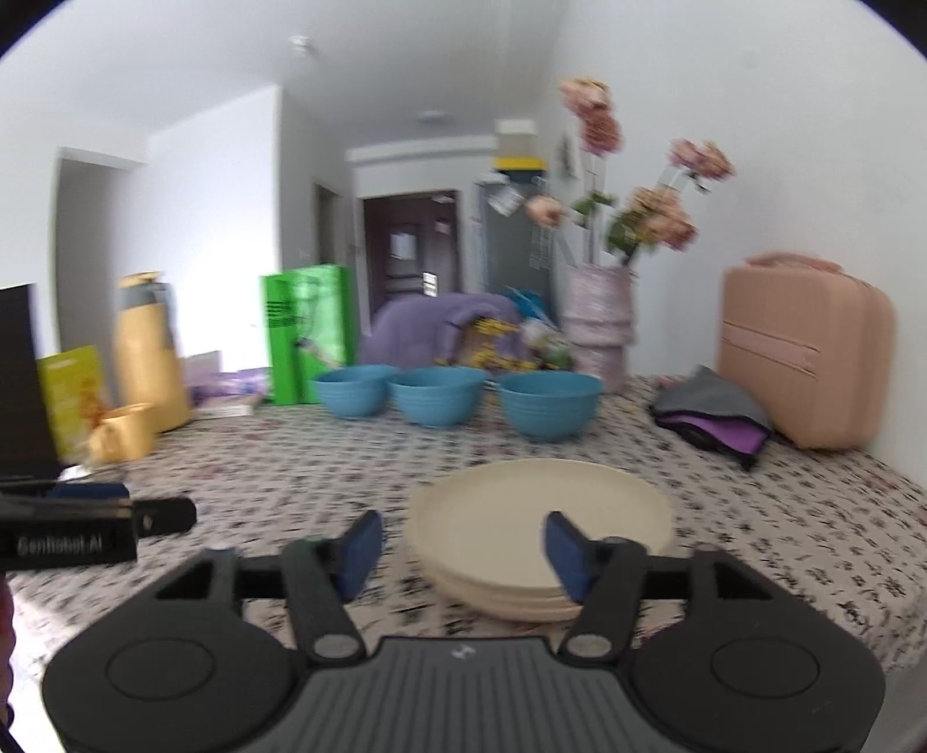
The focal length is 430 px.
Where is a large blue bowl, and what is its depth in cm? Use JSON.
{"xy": [548, 406], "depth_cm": 52.8}
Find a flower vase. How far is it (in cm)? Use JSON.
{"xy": [600, 293], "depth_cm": 72.8}
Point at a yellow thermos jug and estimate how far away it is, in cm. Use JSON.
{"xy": [149, 372], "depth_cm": 66.3}
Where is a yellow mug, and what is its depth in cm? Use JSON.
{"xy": [123, 435], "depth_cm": 54.3}
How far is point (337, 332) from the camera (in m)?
0.81
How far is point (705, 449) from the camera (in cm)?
49.6
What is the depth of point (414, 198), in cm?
475.6
